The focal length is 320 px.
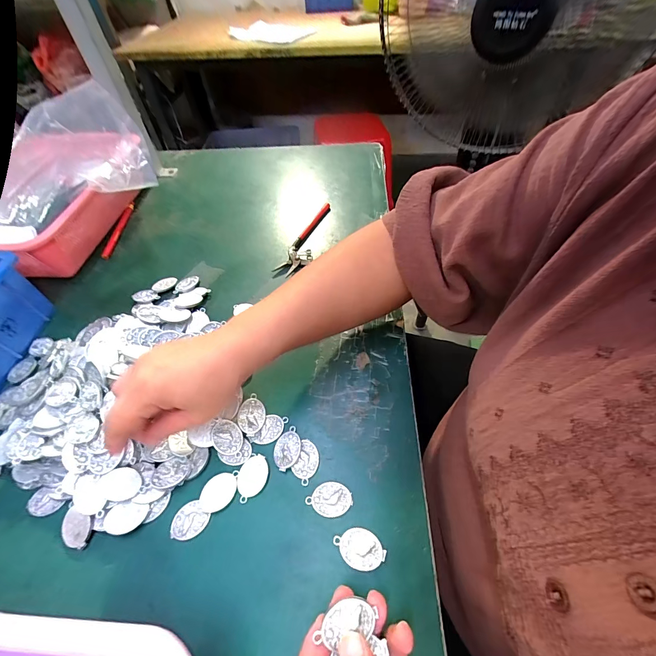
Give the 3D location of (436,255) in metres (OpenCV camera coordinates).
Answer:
(0.094, -0.063, 0.274)

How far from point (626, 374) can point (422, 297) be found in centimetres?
15.7

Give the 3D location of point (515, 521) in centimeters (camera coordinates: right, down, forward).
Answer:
(11.0, 11.4, 18.6)

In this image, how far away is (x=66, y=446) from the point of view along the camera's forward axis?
27.1cm

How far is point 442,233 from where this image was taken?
0.833 ft

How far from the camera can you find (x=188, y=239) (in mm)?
478

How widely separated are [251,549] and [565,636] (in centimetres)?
19.6

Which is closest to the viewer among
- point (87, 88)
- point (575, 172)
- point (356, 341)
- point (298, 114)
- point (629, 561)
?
point (629, 561)

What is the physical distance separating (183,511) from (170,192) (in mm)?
520

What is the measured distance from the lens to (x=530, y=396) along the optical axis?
7.49 inches

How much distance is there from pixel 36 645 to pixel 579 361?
318 mm

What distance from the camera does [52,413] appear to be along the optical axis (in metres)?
0.287

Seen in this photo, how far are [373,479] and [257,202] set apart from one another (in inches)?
18.32

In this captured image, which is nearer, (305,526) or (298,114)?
(305,526)

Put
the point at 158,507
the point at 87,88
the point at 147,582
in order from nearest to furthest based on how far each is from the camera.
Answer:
the point at 147,582, the point at 158,507, the point at 87,88

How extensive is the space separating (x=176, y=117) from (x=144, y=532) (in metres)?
1.895

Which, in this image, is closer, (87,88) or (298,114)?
(87,88)

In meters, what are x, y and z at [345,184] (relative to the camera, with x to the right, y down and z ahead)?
(0.030, -0.248, 0.548)

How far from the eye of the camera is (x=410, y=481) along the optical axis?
0.878 ft

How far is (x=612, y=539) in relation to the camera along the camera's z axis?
0.150 metres

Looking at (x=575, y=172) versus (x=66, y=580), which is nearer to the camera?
(x=575, y=172)

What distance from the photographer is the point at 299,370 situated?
1.105 feet

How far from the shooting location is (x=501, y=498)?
0.197 meters
